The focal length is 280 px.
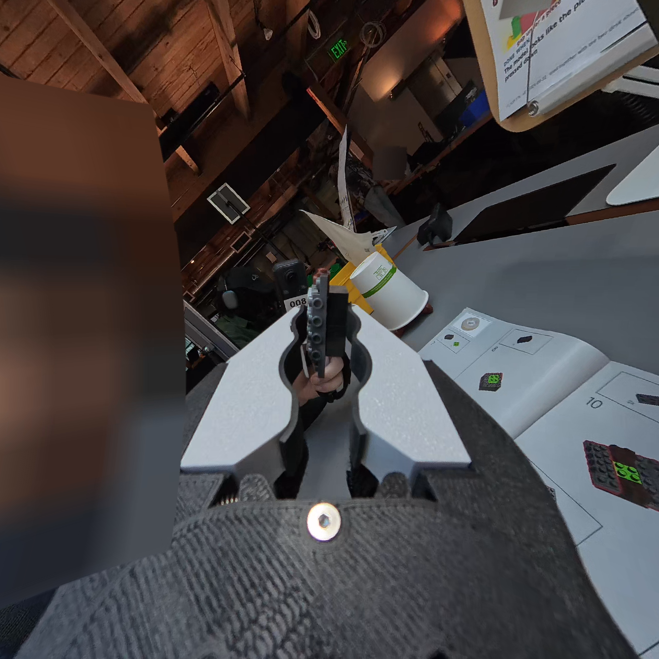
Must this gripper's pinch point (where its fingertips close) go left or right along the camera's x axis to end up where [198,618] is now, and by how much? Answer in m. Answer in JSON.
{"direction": "left", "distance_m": 0.017}

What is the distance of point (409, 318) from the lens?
1.433ft

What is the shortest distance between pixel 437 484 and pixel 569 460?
0.172 meters

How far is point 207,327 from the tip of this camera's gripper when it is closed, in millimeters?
823

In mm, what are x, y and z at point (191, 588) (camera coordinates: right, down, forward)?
(-21, 40, 43)

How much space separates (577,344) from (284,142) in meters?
5.822

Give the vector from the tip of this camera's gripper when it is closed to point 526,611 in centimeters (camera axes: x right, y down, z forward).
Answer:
(3.0, 5.4, -11.3)

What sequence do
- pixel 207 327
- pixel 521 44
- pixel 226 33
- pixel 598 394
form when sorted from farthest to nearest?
pixel 226 33 > pixel 207 327 > pixel 521 44 > pixel 598 394

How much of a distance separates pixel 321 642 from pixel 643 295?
0.989 feet

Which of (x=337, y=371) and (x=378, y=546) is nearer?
(x=378, y=546)

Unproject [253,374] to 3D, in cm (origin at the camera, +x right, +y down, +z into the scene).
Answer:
(-2.5, 1.5, 8.9)

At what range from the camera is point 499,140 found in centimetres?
200.2

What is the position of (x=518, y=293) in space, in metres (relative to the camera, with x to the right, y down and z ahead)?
(0.217, -0.041, 0.317)

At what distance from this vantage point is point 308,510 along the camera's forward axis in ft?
0.170

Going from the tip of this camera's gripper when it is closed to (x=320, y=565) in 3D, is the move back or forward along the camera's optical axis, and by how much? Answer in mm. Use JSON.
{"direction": "back", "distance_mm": 108}

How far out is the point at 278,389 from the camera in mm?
84

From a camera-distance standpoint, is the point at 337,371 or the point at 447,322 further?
the point at 447,322

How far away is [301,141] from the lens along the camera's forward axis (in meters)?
4.940

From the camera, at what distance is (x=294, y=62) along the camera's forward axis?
453.6cm

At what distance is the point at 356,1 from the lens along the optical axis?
14.659 feet

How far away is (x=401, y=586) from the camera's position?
4.3 cm

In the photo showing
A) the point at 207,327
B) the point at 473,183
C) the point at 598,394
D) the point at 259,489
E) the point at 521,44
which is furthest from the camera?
the point at 473,183

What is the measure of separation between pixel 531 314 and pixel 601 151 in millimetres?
330

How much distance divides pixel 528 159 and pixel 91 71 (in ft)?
12.612

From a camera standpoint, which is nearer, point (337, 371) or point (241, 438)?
point (241, 438)

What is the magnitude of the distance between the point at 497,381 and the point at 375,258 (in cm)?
25.3

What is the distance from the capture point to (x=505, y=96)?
30.0 cm
